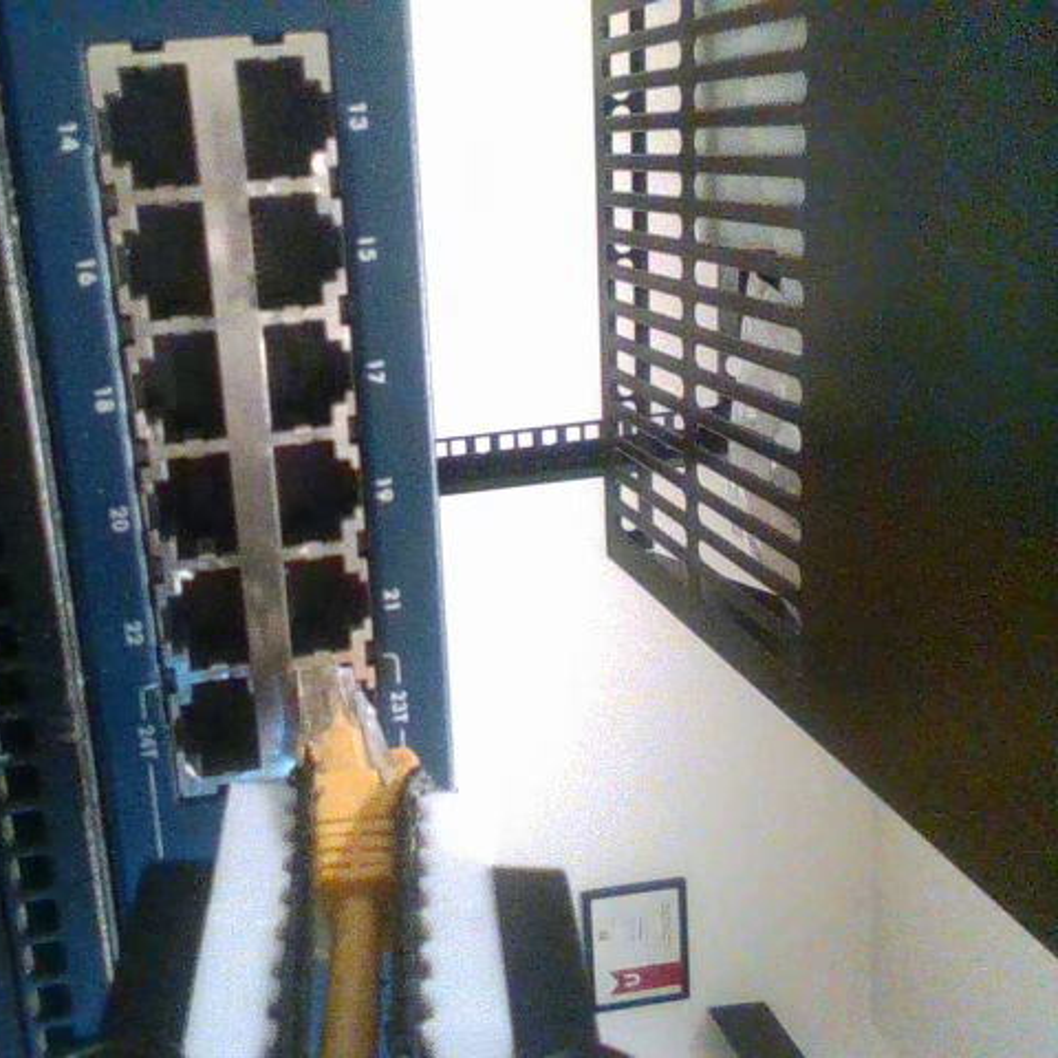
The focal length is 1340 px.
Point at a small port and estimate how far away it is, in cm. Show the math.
Pixel: (316, 479)
Edges: (313, 443), (323, 540)
Apparent size = √((323 - 313)² + (540 - 443)²) = 98 px
True size ≈ 1.2 cm
Depth = focal length · true size / apparent size = 1340 · 1.2 / 98 = 16.4 cm
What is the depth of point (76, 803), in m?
0.154
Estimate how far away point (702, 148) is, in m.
0.446
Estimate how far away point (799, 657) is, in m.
0.413
